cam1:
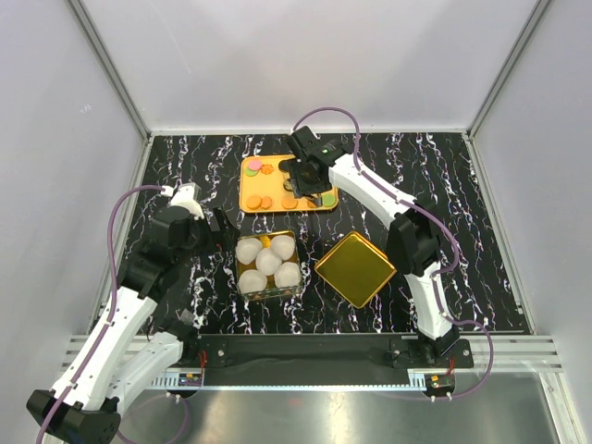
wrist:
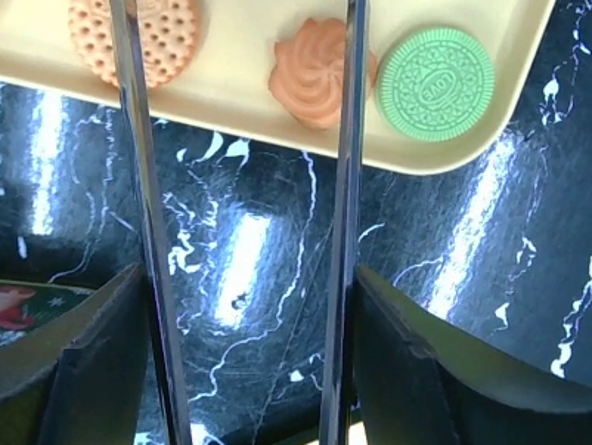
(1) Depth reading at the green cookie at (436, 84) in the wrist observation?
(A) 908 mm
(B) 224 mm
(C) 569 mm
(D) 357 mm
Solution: (B) 224 mm
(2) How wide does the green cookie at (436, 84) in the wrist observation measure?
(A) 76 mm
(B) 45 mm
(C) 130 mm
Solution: (B) 45 mm
